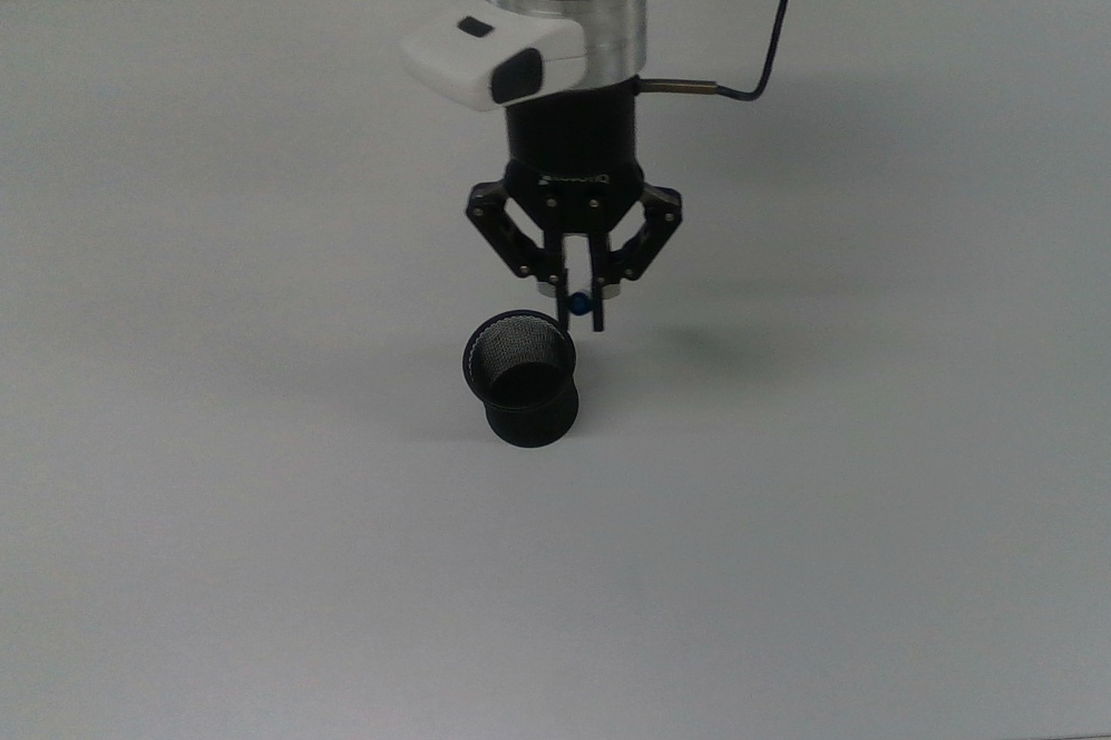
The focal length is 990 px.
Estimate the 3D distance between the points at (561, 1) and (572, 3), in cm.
0.6
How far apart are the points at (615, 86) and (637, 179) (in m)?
0.061
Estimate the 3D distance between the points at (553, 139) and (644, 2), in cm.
8.7
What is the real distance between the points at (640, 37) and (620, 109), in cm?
4.1
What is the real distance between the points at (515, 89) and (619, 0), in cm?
6.9
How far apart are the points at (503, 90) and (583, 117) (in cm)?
5.7
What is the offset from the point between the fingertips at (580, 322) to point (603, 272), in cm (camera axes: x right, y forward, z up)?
1.9, -4.0, 3.0
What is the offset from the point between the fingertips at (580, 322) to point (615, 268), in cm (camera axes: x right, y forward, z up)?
2.6, -3.5, 3.3
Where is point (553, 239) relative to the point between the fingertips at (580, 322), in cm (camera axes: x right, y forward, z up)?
-1.0, -6.0, 4.9
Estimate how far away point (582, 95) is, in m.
0.536
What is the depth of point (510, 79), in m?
0.486
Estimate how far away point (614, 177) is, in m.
0.582
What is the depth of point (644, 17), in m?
0.525
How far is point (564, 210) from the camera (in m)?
0.595
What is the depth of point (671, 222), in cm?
59.9
